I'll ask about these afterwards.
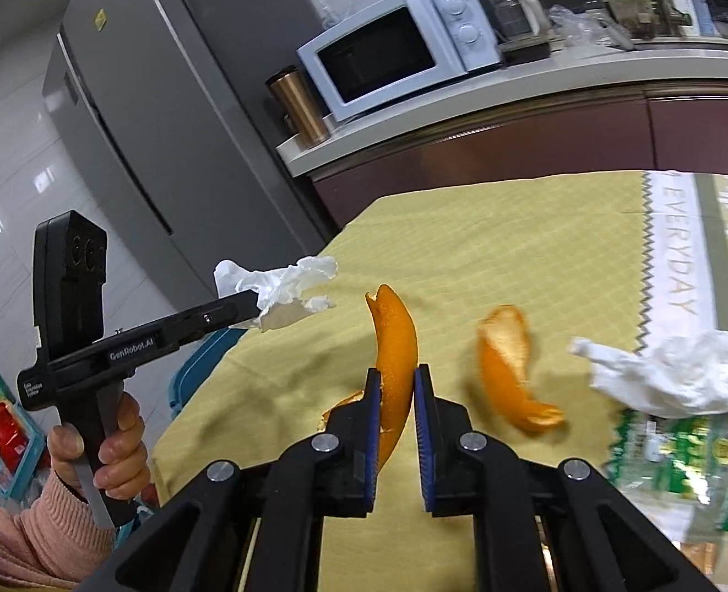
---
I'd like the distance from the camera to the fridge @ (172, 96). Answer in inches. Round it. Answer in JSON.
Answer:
{"result_in": 23}
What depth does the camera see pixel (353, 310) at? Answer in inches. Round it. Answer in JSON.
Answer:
{"result_in": 12}
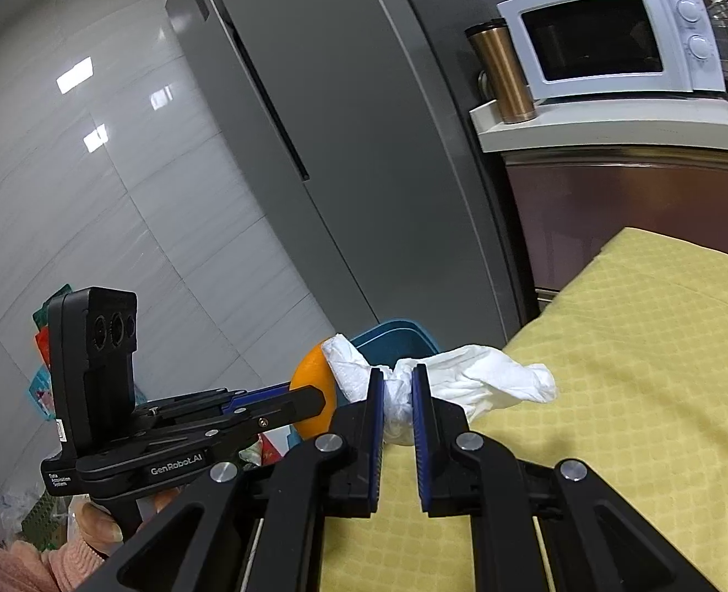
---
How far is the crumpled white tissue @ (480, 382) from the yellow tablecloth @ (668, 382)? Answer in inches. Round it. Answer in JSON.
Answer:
{"result_in": 6}
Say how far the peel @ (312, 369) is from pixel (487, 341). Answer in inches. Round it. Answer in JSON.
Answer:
{"result_in": 27}
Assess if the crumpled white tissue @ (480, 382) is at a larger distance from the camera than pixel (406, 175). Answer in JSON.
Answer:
{"result": false}
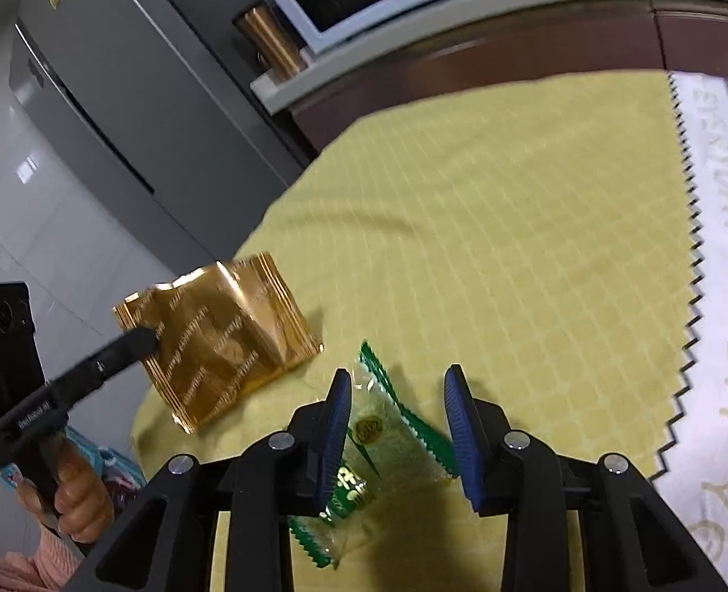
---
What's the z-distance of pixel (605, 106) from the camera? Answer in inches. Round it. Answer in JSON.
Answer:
{"result_in": 6}
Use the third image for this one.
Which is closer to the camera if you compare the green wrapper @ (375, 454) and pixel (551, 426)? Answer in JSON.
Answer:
{"result": "pixel (551, 426)"}
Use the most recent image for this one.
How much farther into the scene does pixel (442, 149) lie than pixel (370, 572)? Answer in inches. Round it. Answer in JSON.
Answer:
{"result_in": 5}
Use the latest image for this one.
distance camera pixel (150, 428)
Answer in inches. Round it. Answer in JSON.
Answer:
{"result_in": 10}
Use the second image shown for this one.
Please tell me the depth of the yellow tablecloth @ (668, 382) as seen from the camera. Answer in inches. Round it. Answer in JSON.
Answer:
{"result_in": 6}
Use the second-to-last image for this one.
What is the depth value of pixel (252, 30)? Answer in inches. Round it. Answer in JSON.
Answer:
{"result_in": 24}
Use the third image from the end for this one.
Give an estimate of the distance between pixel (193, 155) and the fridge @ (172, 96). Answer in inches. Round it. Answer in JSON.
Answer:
{"result_in": 6}
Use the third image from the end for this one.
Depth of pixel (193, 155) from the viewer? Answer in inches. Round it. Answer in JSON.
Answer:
{"result_in": 27}
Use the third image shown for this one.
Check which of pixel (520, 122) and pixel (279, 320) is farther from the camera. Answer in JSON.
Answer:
{"result": "pixel (520, 122)"}
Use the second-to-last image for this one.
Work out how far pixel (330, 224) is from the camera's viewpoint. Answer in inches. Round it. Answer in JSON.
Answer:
{"result_in": 37}
